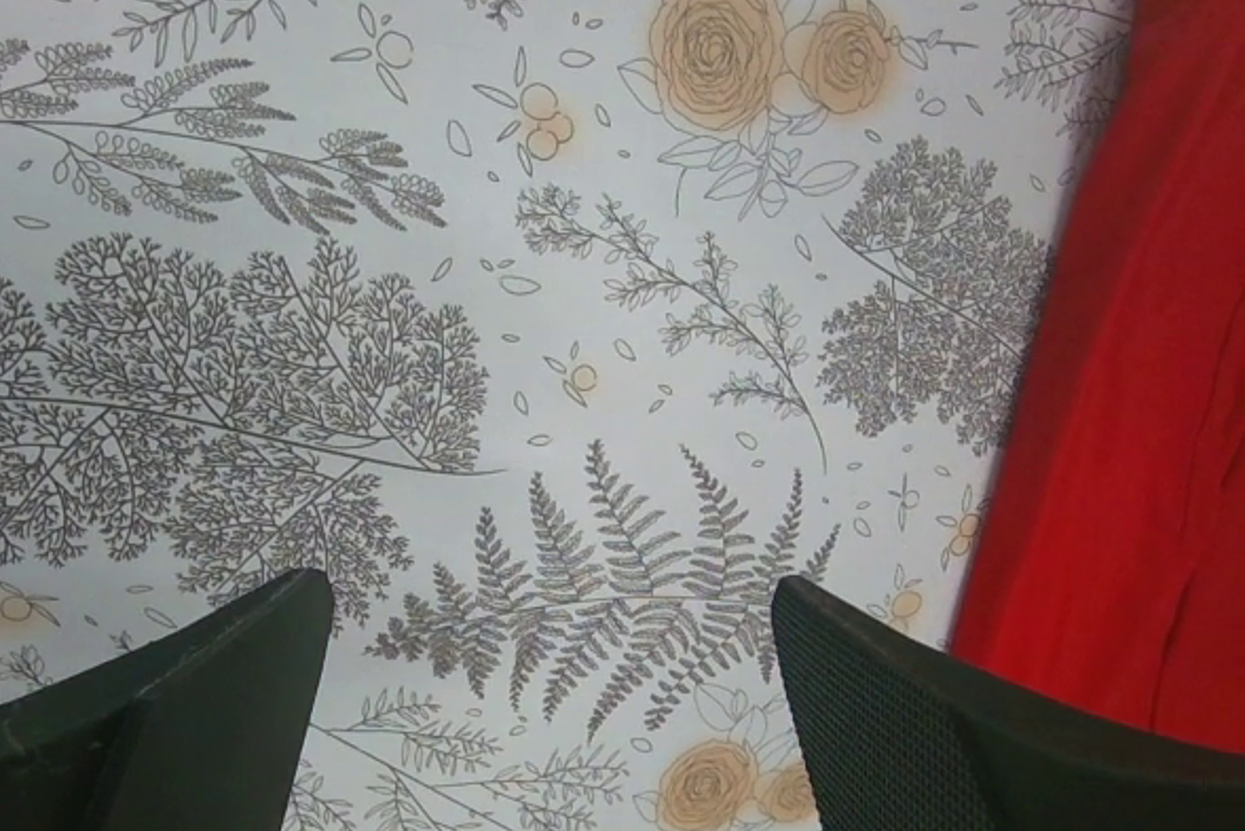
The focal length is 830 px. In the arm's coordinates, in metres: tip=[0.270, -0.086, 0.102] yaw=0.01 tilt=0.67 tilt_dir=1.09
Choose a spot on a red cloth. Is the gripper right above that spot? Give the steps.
Red cloth: at (1106, 586)
Going straight down, the gripper lands at: (438, 467)
Error right in the picture ≈ 0.263 m
Error up in the picture ≈ -0.070 m
Picture right, in the arm's axes = (cos(yaw), sin(yaw)) = (cos(0.01), sin(0.01)) = (1.000, 0.010)
Picture up, in the arm's axes = (-sin(yaw), cos(yaw)) = (-0.010, 1.000)
Move = error right × picture right + error up × picture up = 0.263 × (1.000, 0.010) + (-0.070) × (-0.010, 1.000) = (0.264, -0.067) m
Target = tip + move = (0.270, -0.086) + (0.264, -0.067) = (0.534, -0.153) m
Length of the move = √(0.264² + (-0.067)²) = 0.272 m
Lined up (within 0.02 m)? 0.272 ≥ 0.02, so no
